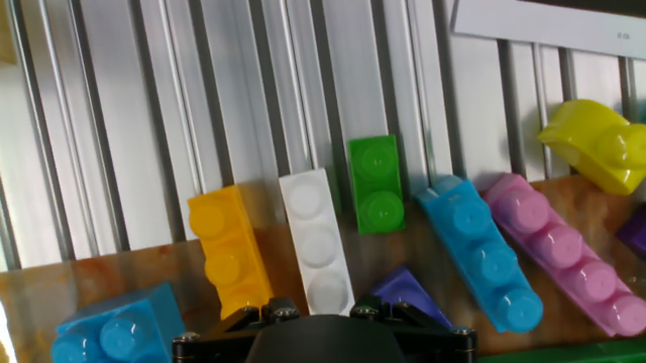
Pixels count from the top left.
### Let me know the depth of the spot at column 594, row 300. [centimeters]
approximately 28.7 centimeters

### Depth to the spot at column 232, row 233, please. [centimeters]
approximately 29.4 centimeters

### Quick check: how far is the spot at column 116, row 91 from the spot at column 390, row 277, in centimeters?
approximately 22.6 centimeters

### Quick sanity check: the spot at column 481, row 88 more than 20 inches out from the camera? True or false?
false

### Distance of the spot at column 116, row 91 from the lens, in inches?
approximately 12.3 inches

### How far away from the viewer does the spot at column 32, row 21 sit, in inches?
approximately 12.1 inches

